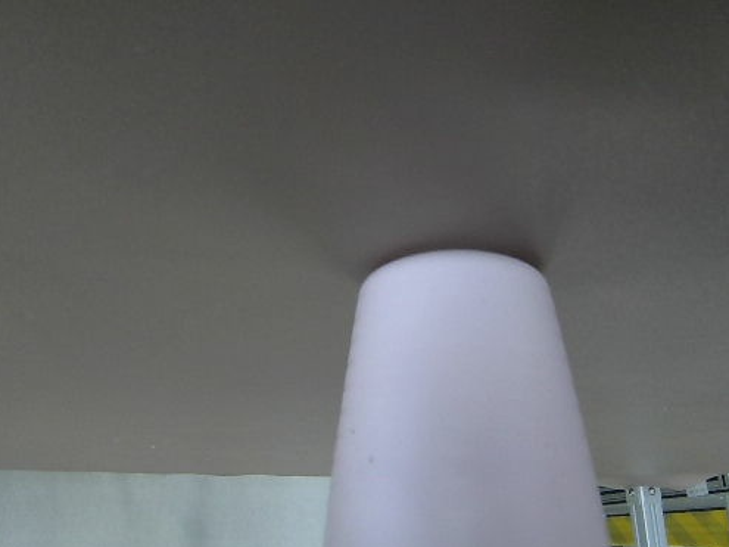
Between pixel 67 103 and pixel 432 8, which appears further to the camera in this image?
pixel 67 103

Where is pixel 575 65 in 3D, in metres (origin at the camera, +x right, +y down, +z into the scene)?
(0.037, -0.036, 0.119)

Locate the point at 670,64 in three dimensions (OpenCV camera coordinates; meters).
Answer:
(0.053, -0.037, 0.119)

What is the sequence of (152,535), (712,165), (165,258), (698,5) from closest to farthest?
(698,5) → (712,165) → (165,258) → (152,535)

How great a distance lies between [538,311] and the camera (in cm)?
18.6

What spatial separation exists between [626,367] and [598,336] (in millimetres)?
59

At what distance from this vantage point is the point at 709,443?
1.829 feet

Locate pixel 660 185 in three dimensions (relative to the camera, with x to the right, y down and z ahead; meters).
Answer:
(0.069, -0.021, 0.159)

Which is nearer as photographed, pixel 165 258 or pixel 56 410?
pixel 165 258

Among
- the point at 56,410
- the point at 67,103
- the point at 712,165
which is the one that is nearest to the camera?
the point at 67,103

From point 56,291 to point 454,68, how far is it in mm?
163

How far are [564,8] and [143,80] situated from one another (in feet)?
0.24

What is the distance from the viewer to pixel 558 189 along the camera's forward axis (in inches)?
6.38

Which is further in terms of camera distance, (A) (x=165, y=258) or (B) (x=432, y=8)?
(A) (x=165, y=258)

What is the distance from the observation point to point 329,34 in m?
0.11

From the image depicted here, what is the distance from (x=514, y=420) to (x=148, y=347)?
178 millimetres

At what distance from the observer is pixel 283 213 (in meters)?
0.17

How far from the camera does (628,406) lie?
16.29 inches

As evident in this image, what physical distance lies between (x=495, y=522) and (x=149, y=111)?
0.11 meters

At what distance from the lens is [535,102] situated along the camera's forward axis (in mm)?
129

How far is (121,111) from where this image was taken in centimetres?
13.2

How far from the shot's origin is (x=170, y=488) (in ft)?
4.34

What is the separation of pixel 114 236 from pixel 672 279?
0.17 meters
